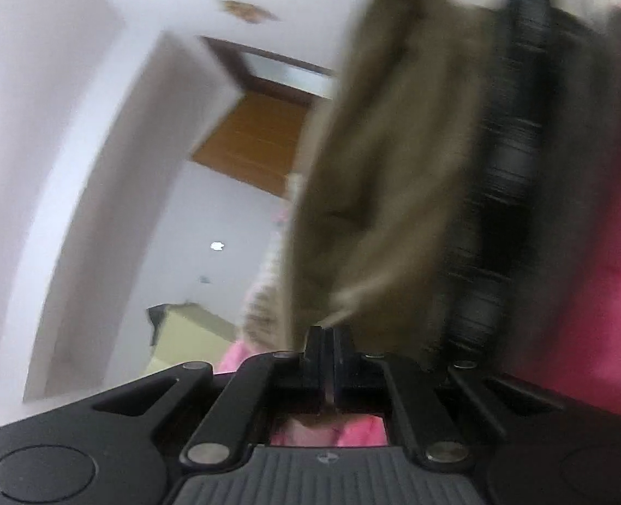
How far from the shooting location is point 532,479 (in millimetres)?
47

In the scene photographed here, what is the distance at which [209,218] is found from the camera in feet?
9.757

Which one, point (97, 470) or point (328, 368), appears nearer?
point (97, 470)

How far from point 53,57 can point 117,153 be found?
814mm

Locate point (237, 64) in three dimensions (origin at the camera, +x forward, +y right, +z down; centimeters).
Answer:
(259.8, -52.2, -129.8)

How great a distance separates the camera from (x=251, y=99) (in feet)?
9.446

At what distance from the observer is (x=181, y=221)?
2995mm

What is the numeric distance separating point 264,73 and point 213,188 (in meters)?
0.929

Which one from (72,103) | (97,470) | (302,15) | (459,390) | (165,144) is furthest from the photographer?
(165,144)

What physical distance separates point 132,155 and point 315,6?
1.866 m

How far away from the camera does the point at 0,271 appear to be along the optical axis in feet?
7.262

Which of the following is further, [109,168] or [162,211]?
[162,211]

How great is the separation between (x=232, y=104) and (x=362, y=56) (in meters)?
3.112

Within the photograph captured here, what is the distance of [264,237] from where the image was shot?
9.557 feet

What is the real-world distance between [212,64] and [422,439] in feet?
9.671

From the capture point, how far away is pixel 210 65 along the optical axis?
263.6 centimetres

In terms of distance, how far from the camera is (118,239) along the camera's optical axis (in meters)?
2.886

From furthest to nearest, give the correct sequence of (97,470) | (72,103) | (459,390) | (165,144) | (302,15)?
(165,144) > (72,103) > (302,15) > (459,390) > (97,470)

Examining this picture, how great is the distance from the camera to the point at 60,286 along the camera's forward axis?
8.068ft

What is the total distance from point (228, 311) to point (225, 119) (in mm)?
1380

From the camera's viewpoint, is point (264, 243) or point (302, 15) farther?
point (264, 243)

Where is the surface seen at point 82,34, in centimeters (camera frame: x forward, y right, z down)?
(203.2, -147.8, -136.9)

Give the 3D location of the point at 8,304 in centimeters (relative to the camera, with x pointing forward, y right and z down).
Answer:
(231.9, -216.6, 39.1)
